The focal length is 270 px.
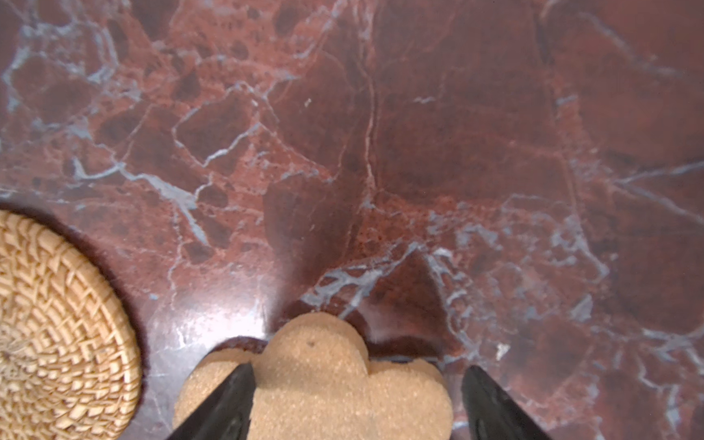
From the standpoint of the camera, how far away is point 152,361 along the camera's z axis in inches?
4.32

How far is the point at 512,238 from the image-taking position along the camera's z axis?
0.293 feet

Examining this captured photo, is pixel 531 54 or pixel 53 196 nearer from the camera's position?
pixel 531 54

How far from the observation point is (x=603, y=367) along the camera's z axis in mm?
96

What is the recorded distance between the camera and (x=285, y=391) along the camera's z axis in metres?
0.098

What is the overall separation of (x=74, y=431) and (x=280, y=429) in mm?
88

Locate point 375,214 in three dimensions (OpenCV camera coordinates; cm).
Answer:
(0.8, -0.2, 9.1)

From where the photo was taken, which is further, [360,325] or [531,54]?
[360,325]

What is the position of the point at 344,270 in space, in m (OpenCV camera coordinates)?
(-0.003, 0.017, 0.096)

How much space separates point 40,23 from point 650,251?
20.4cm

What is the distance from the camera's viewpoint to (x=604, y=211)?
86 millimetres

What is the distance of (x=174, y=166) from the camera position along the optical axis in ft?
0.305

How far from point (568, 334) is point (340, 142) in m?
0.099

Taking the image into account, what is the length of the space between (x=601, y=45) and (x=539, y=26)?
0.059 ft

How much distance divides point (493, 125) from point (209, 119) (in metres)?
0.089

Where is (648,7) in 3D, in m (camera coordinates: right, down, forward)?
(0.080, -0.054, 0.074)

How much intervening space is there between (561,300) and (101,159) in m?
0.162

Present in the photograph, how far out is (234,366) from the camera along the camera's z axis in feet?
0.325

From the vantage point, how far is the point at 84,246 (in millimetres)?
102

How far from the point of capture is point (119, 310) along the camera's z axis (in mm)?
102
